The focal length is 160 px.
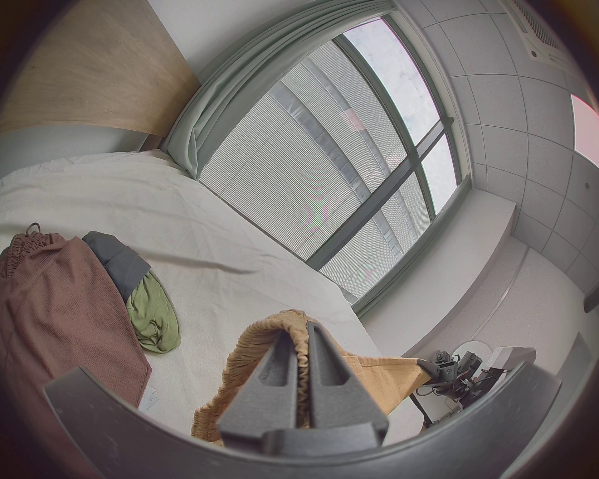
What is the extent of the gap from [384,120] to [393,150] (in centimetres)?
32.4

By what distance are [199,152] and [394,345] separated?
2.610 m

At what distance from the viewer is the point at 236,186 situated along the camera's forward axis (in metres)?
1.085

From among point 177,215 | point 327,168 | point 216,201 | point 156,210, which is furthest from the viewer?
point 327,168

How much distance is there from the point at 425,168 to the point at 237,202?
81.36 inches

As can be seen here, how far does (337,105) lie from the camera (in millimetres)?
1037

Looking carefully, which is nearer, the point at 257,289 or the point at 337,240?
the point at 257,289

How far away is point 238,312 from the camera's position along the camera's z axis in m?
0.421

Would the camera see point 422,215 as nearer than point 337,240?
No

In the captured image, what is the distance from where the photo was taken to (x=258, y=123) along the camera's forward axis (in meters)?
0.941

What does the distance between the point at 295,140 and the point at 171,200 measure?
0.931 m

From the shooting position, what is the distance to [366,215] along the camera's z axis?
147.5 cm

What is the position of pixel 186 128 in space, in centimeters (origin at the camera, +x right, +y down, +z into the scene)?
(-63.1, -62.4, 67.9)

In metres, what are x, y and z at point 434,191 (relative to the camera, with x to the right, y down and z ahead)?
(1.815, -0.657, 1.730)

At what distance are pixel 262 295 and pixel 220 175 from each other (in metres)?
0.885

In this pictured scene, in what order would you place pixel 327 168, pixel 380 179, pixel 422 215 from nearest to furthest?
1. pixel 327 168
2. pixel 380 179
3. pixel 422 215

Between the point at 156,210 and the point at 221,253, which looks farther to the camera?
the point at 221,253

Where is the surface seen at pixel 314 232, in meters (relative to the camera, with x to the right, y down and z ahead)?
(0.148, -0.075, 1.515)

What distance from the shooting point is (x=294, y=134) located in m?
1.058

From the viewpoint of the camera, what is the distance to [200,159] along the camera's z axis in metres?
0.857

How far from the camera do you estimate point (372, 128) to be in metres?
1.219

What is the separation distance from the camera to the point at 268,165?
109.9 cm

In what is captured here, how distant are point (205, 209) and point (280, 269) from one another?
51.0 cm
